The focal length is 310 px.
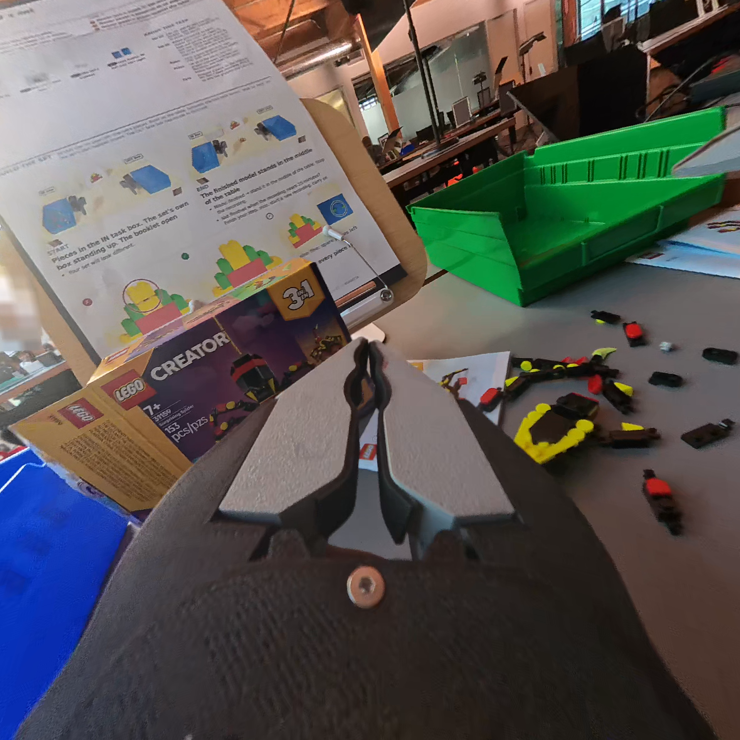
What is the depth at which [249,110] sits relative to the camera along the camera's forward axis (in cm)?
31.0

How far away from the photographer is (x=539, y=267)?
0.950ft

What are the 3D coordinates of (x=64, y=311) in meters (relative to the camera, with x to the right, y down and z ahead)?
(-0.255, -0.048, 0.258)

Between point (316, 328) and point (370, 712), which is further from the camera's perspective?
point (316, 328)

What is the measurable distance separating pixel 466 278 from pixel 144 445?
0.399m

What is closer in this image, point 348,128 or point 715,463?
point 715,463

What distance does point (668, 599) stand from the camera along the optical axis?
0.401 ft

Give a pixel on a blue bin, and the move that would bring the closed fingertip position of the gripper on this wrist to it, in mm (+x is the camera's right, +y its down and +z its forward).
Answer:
(44,581), offset (-214, 153, 51)

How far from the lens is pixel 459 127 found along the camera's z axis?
4573 mm

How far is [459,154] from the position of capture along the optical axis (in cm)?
174.7

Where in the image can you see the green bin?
(581, 224)

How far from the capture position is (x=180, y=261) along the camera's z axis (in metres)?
0.283

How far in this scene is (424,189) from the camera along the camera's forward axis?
6.041ft

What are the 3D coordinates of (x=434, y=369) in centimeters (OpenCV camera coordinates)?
(6.2, 0.0, 29.8)

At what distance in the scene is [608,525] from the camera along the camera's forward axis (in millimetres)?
149

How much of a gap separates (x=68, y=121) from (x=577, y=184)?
22.64 inches

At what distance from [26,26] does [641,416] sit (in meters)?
0.634

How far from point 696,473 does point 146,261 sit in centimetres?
40.7

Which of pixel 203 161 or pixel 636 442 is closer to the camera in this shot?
pixel 636 442
